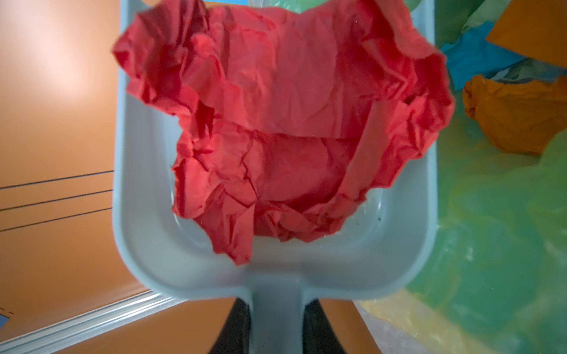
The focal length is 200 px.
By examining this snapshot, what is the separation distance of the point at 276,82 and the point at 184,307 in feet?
2.220

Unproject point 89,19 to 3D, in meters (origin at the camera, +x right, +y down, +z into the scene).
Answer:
(-0.240, -0.185, 0.254)

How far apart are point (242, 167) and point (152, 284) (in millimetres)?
60

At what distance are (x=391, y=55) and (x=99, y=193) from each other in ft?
1.460

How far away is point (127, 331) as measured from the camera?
1.696 ft

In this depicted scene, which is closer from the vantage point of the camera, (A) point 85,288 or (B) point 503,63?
(B) point 503,63

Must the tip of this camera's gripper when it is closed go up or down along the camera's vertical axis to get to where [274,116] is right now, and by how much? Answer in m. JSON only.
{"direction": "up", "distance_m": 0.071}

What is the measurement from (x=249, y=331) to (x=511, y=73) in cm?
31.2

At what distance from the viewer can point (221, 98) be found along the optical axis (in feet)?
0.243

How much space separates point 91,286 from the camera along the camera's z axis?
1.502ft

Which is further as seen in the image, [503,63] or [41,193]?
[41,193]

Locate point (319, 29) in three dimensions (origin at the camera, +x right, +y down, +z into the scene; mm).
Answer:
(16, -51, 76)

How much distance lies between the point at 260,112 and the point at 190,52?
3.2cm

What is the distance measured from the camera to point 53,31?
247mm

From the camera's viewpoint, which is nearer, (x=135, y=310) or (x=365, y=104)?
(x=365, y=104)

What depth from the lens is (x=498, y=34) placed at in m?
0.181

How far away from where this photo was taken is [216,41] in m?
0.073

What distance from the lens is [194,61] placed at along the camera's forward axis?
7.2cm

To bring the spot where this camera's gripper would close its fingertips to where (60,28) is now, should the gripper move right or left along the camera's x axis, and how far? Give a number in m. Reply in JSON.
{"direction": "left", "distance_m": 0.271}

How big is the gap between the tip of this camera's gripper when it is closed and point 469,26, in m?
0.315

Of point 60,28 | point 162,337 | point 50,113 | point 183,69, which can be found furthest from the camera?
point 162,337

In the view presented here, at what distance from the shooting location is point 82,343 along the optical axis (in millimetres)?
488

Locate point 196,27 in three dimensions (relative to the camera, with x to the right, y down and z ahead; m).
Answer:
(-0.030, -0.051, 0.074)

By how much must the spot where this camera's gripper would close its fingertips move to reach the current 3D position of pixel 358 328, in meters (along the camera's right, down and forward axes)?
(0.226, 0.348, 0.452)

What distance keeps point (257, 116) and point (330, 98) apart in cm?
2.8

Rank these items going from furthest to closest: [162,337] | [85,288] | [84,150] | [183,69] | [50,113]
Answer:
[162,337], [85,288], [84,150], [50,113], [183,69]

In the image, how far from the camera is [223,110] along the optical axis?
2.95 inches
